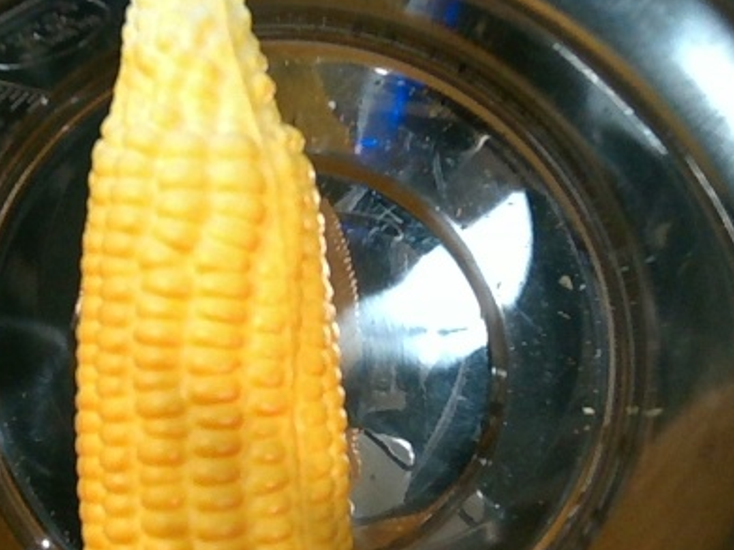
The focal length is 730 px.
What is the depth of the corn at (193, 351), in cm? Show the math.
Physical size ≈ 4.0 cm
Edges: (75, 355), (336, 348)
Size in the image = √((336 − 75)² + (355 − 348)²) = 261 px
Depth = focal length × physical size ÷ size in the image = 730 × 4.0 ÷ 261 = 11.2 cm
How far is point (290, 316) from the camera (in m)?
0.10
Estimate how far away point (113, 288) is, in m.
0.10
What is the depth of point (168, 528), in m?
0.10
